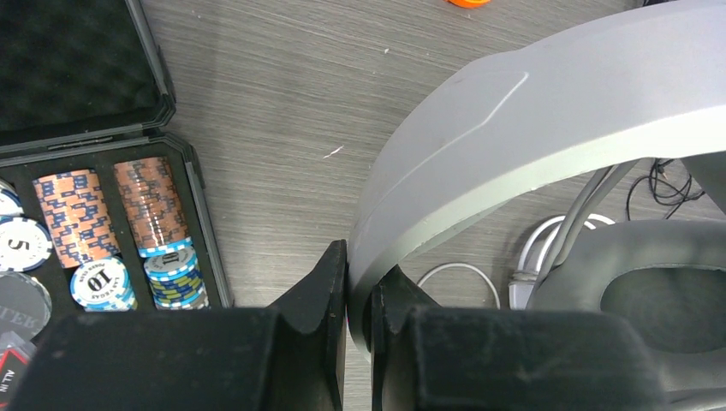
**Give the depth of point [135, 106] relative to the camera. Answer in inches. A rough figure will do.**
11 inches

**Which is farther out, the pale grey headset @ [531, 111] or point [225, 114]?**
Point [225, 114]

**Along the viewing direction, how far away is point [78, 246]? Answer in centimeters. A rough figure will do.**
27 centimeters

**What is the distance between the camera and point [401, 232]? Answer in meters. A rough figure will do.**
0.09 meters

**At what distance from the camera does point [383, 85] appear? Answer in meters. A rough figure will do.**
0.40 meters

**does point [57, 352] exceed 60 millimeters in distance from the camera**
No

